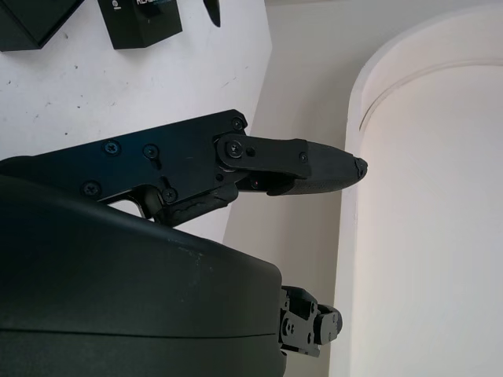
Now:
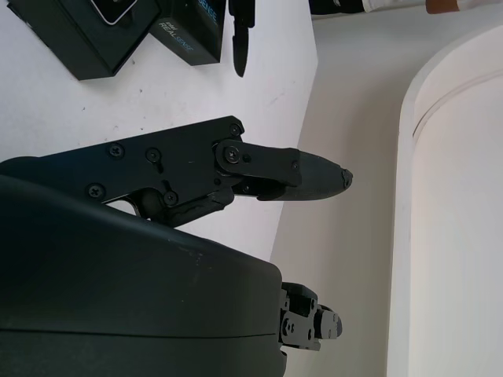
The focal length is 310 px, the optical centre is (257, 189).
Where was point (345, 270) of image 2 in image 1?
[297, 252]
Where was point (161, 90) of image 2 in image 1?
[100, 68]
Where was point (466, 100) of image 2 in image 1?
[409, 91]
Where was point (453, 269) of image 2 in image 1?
[393, 247]
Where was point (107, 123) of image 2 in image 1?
[37, 99]
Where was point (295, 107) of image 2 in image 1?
[247, 92]
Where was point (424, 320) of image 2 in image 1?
[366, 294]
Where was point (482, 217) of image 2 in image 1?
[420, 199]
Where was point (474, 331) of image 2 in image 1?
[408, 302]
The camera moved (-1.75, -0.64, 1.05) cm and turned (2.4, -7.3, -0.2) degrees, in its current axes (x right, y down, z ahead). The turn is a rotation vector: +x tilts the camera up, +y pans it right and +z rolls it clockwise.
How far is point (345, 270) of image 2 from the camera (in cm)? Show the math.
In image 1: (297, 252)
Lens distortion: small
With the camera's turn undone = (297, 252) rotated by (-2.4, 7.3, 0.2) degrees = (338, 268)
Parallax in x = 338 - 345 = -7 px, too small to triangulate
Depth by eye: about 87.5 cm
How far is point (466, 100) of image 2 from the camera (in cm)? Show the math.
In image 1: (409, 91)
Lens distortion: small
With the camera's turn undone = (409, 91) rotated by (-2.4, 7.3, 0.2) degrees = (460, 99)
Parallax in x = 460 - 466 = -6 px, too small to triangulate
Depth by eye: about 96.2 cm
